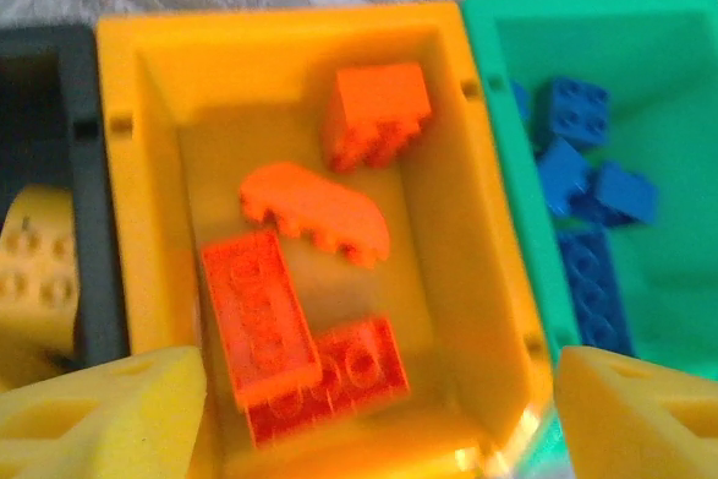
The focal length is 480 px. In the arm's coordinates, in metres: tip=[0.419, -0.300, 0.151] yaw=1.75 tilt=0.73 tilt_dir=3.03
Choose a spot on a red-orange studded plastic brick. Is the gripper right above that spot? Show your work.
Red-orange studded plastic brick: at (264, 333)
Going straight down, the gripper lands at: (318, 343)
Gap right in the image ~ -0.022 m
Gap up in the image ~ 0.004 m
Image right, in the arm's axes = (cos(yaw), sin(yaw)) = (cos(1.75), sin(1.75)) = (-0.178, 0.984)
Image up, in the arm's axes = (-sin(yaw), cos(yaw)) = (-0.984, -0.178)
Move = gap right * image right + gap up * image up = -0.022 * (-0.178, 0.984) + 0.004 * (-0.984, -0.178) = (0.000, -0.022) m
Target = tip + move = (0.419, -0.300) + (0.000, -0.022) = (0.419, -0.322) m
Length of the move = sqrt(0.000**2 + (-0.022)**2) = 0.022 m
Lined up (within 0.02 m)? 0.022 >= 0.02, so no
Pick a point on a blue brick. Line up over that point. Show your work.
Blue brick: at (564, 170)
Going straight down, the gripper lands at: (318, 343)
Gap right in the image ~ 0.109 m
Gap up in the image ~ 0.074 m
Image right, in the arm's axes = (cos(yaw), sin(yaw)) = (cos(1.75), sin(1.75)) = (-0.178, 0.984)
Image up, in the arm's axes = (-sin(yaw), cos(yaw)) = (-0.984, -0.178)
Move = gap right * image right + gap up * image up = 0.109 * (-0.178, 0.984) + 0.074 * (-0.984, -0.178) = (-0.092, 0.094) m
Target = tip + move = (0.419, -0.300) + (-0.092, 0.094) = (0.327, -0.206) m
Length of the move = sqrt((-0.092)**2 + 0.094**2) = 0.132 m
Lined up before the move (within 0.02 m)? 0.132 >= 0.02, so no
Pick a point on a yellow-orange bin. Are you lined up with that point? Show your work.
Yellow-orange bin: at (215, 94)
Going straight down, the gripper lands at: (318, 343)
Gap right in the image ~ -0.044 m
Gap up in the image ~ 0.092 m
Image right, in the arm's axes = (cos(yaw), sin(yaw)) = (cos(1.75), sin(1.75)) = (-0.178, 0.984)
Image up, in the arm's axes = (-sin(yaw), cos(yaw)) = (-0.984, -0.178)
Move = gap right * image right + gap up * image up = -0.044 * (-0.178, 0.984) + 0.092 * (-0.984, -0.178) = (-0.083, -0.060) m
Target = tip + move = (0.419, -0.300) + (-0.083, -0.060) = (0.336, -0.360) m
Length of the move = sqrt((-0.083)**2 + (-0.060)**2) = 0.102 m
Lined up (within 0.02 m)? 0.102 >= 0.02, so no
